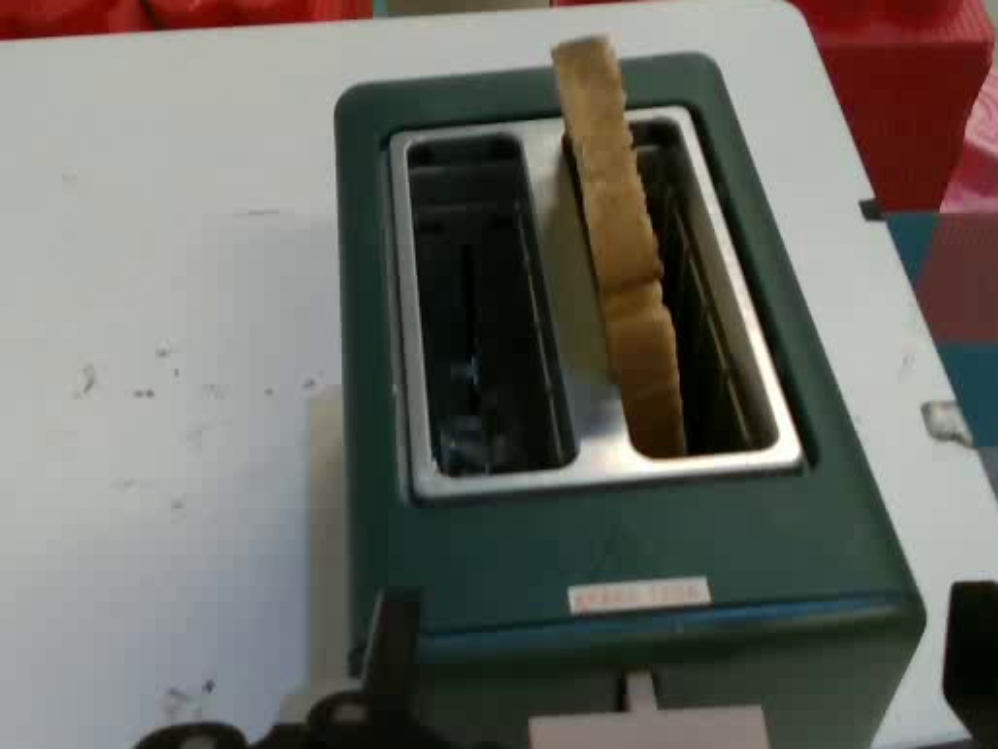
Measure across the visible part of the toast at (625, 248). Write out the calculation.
Physical size ≈ 1.6 cm
Endpoints: (590, 255), (657, 242)
Apparent size = sqrt((657 - 590)^2 + (255 - 242)^2) = 68 px
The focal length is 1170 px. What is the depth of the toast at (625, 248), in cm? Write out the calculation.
Distance = focal length * physical size / apparent size = 1170 * 1.6 / 68 = 27.5 cm
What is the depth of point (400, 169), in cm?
34.3
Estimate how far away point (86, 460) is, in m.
0.484
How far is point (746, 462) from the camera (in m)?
0.270
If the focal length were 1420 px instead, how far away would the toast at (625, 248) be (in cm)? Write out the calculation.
Distance = focal length * physical size / apparent size = 1420 * 1.6 / 68 = 33.4 cm
